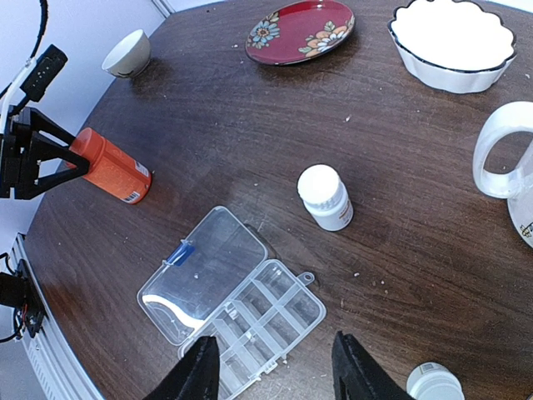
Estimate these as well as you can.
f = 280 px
Operator: To the gripper's fingertips, which is closer: the cream mug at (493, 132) or the white bottle at (322, 192)? Return JSON.
Robot: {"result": "white bottle"}
Operator: Looking at the picture, would you say the white bottle at (322, 192) is left or right of the orange bottle at (115, 172)? Return JSON.
Robot: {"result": "right"}
Operator: With a forward move of 500 millimetres, do the fingertips end up short of where they'd be level with the orange bottle at (115, 172)? Return JSON.
Robot: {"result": false}
